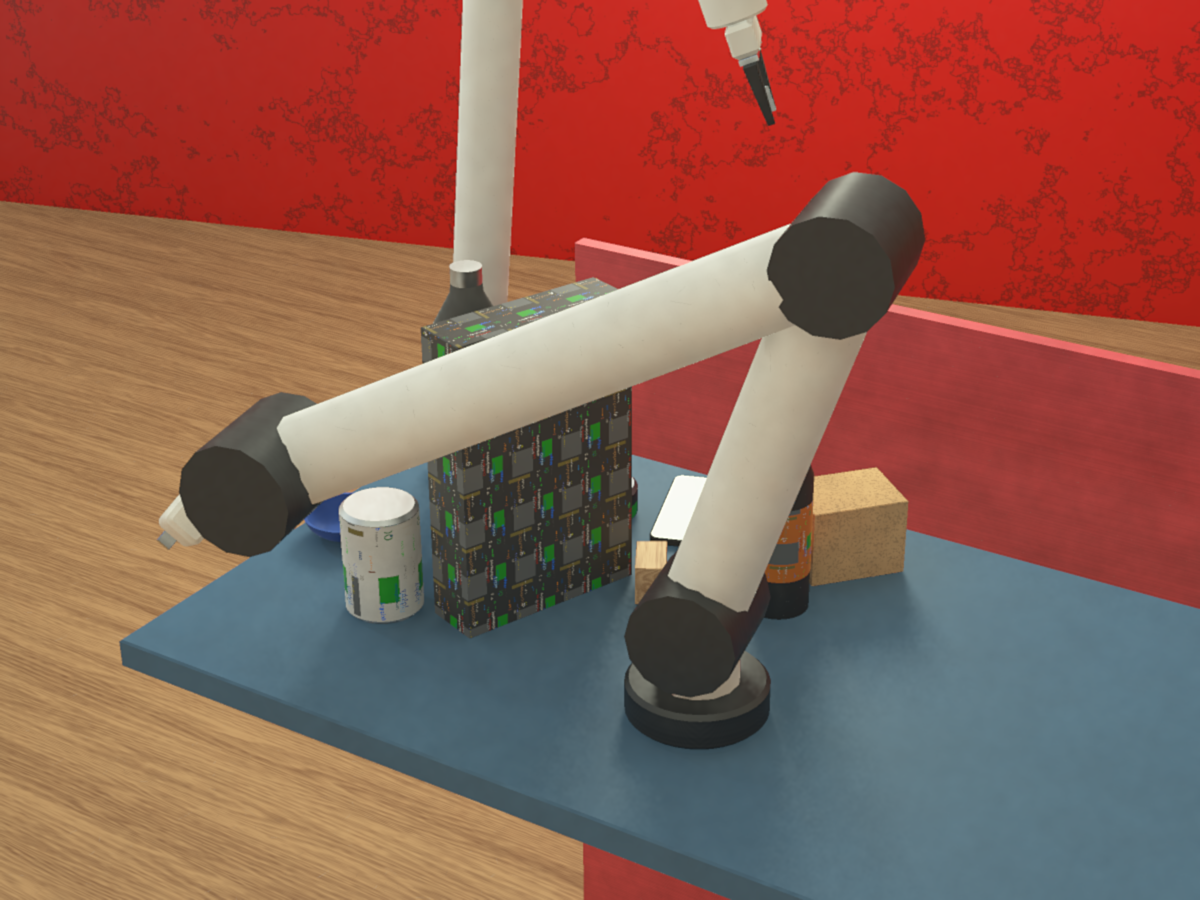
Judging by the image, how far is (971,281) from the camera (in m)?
4.93

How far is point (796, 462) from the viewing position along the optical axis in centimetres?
158.6

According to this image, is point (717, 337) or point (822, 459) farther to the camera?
point (822, 459)

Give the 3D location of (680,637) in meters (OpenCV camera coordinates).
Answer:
(0.067, 0.155, 1.662)

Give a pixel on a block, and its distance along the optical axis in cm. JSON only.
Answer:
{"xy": [648, 565], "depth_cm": 190.0}

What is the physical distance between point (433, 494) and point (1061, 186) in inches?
127.98

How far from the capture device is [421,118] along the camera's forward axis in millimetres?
5183

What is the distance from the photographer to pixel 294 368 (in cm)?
463.6

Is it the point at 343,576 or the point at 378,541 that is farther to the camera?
the point at 343,576

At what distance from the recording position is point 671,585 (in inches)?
65.63

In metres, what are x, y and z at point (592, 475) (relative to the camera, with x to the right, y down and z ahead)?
(-0.007, 0.024, 1.882)

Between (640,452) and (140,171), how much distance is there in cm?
337.4

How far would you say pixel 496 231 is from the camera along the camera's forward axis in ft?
6.70

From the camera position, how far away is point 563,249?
5.22 m

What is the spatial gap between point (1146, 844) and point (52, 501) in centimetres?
292.1

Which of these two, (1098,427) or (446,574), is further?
(1098,427)

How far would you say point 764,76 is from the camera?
204.6cm

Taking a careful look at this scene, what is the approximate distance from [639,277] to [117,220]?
3462 mm

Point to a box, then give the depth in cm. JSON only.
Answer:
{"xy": [529, 491], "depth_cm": 184.0}
